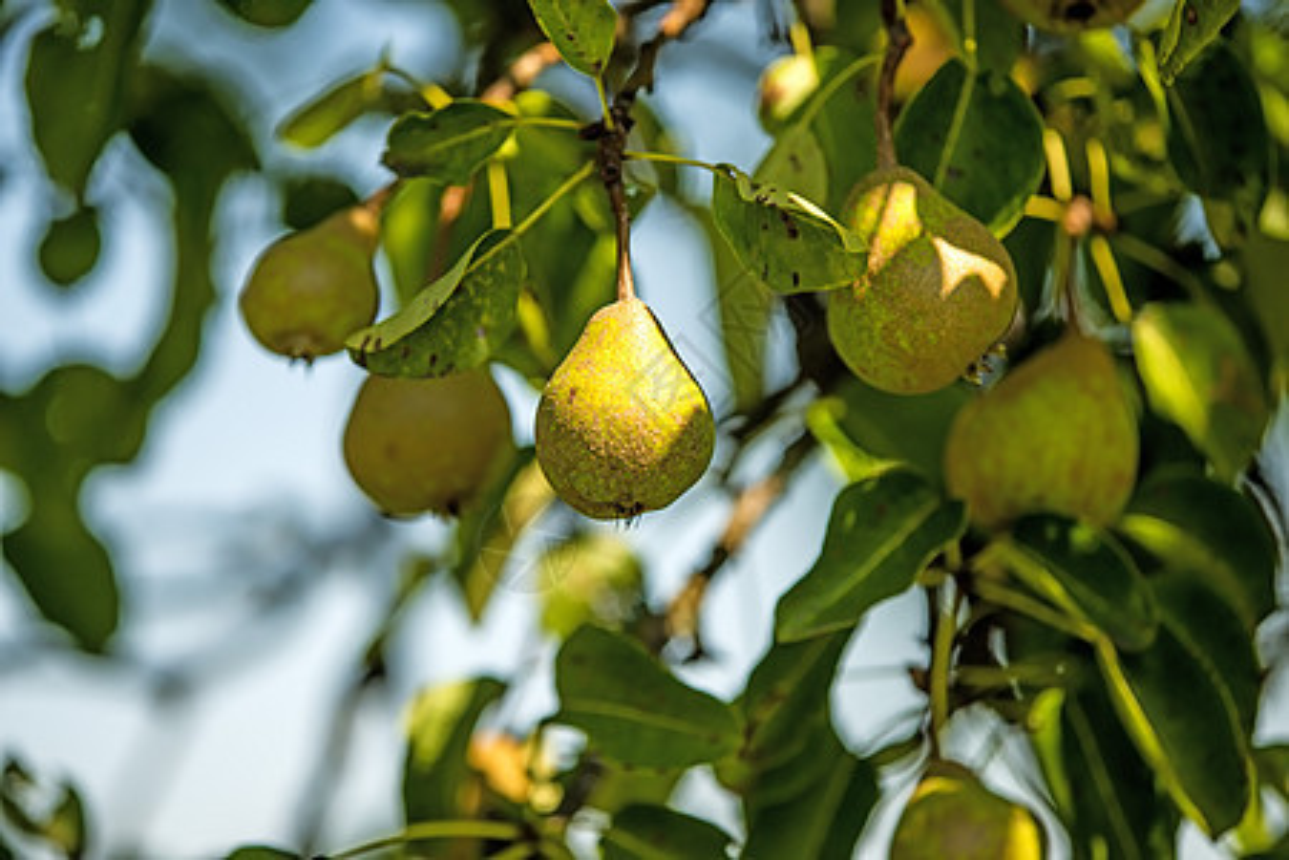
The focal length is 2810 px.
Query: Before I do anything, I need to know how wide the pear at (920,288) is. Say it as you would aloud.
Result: Fifty-four millimetres.
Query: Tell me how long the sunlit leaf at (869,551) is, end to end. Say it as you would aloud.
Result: Sixty-two millimetres.
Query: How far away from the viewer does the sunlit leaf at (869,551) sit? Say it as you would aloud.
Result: Eight hundred six millimetres.
